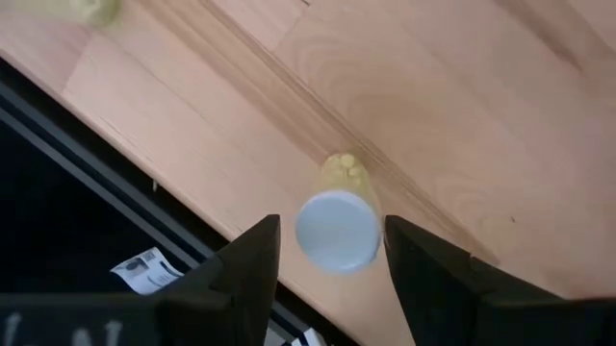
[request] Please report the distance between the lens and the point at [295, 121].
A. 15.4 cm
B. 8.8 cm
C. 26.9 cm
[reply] A
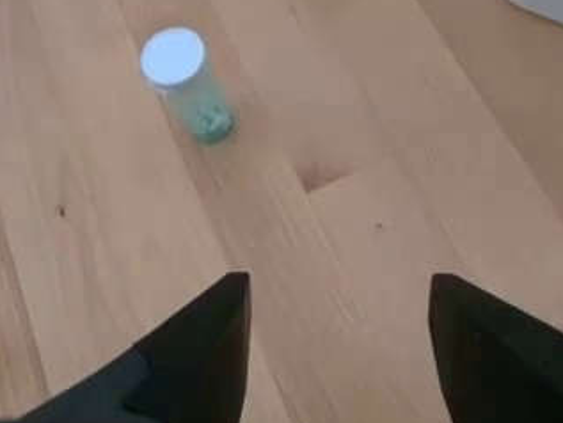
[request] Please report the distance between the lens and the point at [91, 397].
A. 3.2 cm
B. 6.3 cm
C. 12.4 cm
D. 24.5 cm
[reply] B
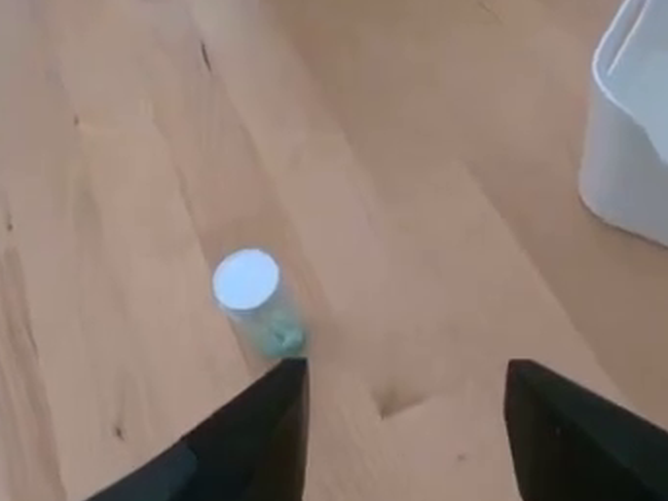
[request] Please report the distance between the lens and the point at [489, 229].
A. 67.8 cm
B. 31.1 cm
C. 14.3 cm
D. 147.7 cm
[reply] B
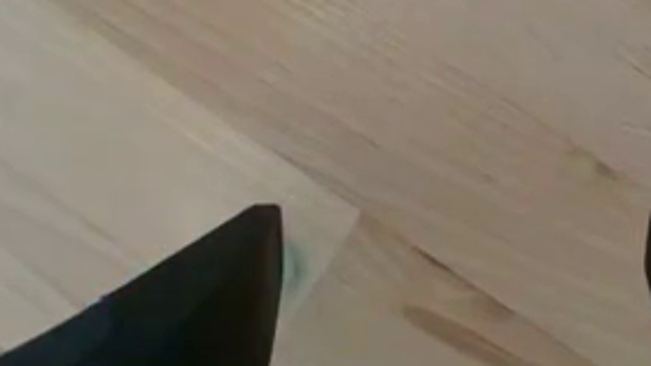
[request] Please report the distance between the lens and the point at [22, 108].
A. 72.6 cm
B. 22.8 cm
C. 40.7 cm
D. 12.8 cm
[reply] B
